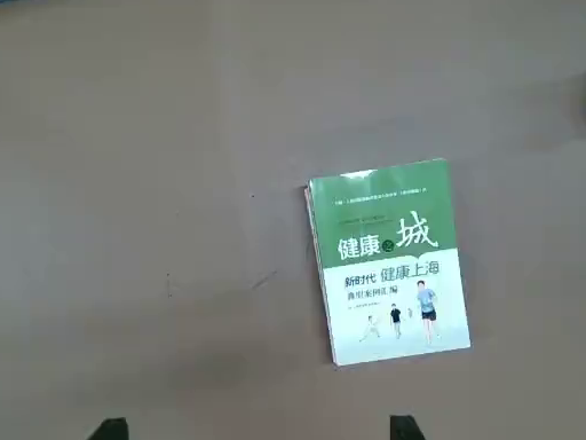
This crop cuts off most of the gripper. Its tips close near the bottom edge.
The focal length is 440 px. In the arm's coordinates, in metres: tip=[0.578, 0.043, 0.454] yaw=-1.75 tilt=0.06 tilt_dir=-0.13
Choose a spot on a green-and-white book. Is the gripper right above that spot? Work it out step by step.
Green-and-white book: at (389, 261)
Where the gripper would land: (283, 285)
Gap right in the picture: about 0.134 m
Gap up in the picture: about 0.033 m
Picture right, in the arm's axes = (cos(yaw), sin(yaw)) = (cos(-1.75), sin(-1.75)) = (-0.178, -0.984)
Picture up, in the arm's axes = (-sin(yaw), cos(yaw)) = (0.984, -0.178)
Move = gap right * picture right + gap up * picture up = 0.134 * (-0.178, -0.984) + 0.033 * (0.984, -0.178) = (0.009, -0.138) m
New position = tip + move = (0.578, 0.043) + (0.009, -0.138) = (0.587, -0.095) m
Distance to move = sqrt(0.009^2 + (-0.138)^2) = 0.138 m
Lined up (within 0.02 m)? 0.138 >= 0.02, so no
